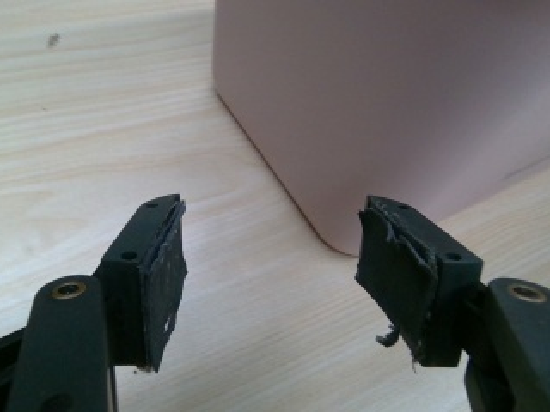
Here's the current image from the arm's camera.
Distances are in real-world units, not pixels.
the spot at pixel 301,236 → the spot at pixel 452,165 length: 76 millimetres
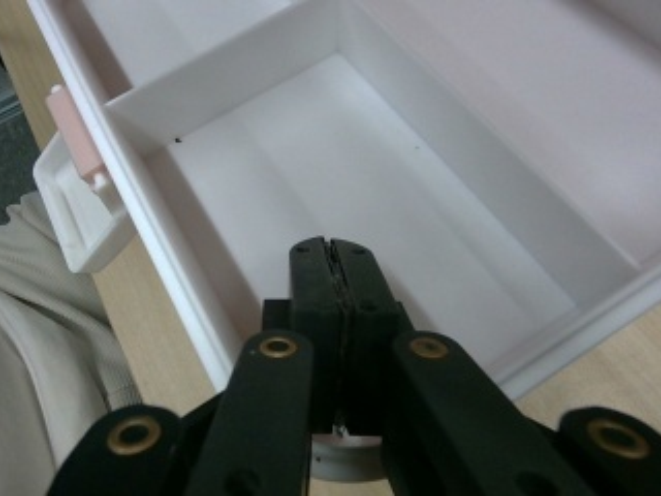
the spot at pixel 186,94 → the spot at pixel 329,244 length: 67 millimetres
